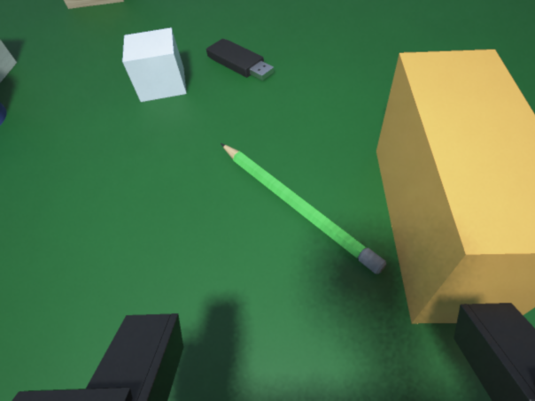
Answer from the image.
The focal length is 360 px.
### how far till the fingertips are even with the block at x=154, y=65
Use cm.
around 16.1 cm

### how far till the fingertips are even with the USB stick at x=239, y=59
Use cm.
around 19.2 cm

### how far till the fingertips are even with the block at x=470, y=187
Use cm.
around 2.7 cm

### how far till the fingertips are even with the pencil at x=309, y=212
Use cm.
around 8.2 cm

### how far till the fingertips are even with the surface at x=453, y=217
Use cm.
around 1.8 cm

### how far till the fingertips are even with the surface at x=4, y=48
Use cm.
around 21.1 cm

